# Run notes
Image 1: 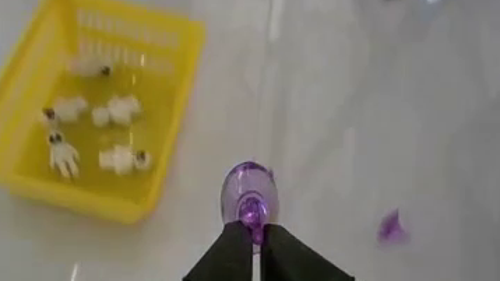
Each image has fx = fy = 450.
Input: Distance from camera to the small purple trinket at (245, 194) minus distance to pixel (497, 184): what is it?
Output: roughly -26.4 centimetres
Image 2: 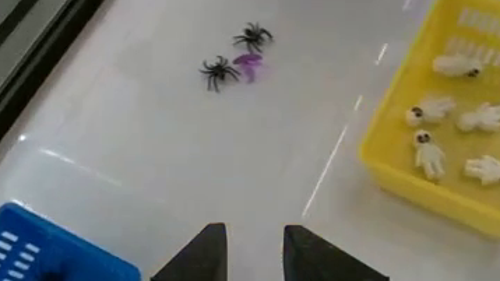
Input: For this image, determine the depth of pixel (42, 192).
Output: roughly 35.1 centimetres
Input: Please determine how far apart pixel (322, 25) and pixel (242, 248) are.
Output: roughly 20.3 centimetres
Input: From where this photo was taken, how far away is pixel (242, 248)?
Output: roughly 31.4 centimetres
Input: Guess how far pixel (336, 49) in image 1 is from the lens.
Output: roughly 42.2 centimetres
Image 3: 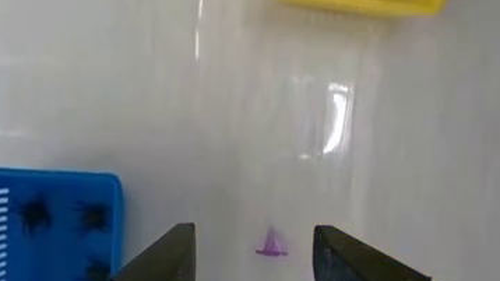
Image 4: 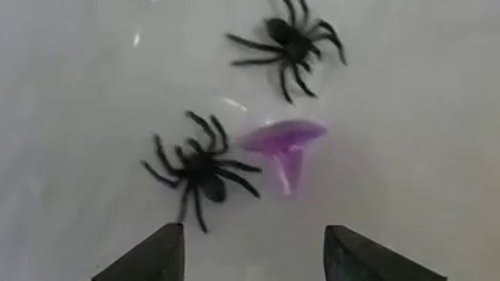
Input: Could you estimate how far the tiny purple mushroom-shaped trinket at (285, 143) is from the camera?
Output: roughly 13.6 centimetres
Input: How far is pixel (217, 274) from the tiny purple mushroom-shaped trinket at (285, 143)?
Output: roughly 4.4 centimetres
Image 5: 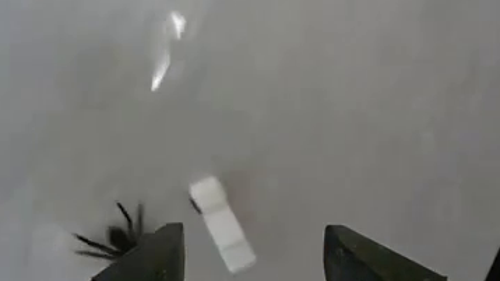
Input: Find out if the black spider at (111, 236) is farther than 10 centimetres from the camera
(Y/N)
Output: Y
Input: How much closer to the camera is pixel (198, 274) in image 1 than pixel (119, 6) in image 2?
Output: 36.1 centimetres
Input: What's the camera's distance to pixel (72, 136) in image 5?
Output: roughly 14.9 centimetres
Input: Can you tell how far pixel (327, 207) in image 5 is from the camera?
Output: roughly 18.3 centimetres
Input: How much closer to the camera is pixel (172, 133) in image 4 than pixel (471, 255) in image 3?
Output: 21.5 centimetres
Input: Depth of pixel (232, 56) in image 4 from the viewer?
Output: roughly 13.1 centimetres
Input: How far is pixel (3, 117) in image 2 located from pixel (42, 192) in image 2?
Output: roughly 8.3 centimetres
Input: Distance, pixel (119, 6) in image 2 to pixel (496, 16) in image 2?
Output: roughly 31.9 centimetres
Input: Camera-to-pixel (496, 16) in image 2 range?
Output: roughly 32.6 centimetres
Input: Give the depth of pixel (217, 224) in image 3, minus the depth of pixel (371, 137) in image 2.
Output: 5.8 centimetres
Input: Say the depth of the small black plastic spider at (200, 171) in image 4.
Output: roughly 12.9 centimetres
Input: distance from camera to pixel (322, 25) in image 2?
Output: roughly 39.7 centimetres
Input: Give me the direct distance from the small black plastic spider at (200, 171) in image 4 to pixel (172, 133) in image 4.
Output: roughly 1.3 centimetres
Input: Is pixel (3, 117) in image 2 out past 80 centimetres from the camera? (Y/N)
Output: N
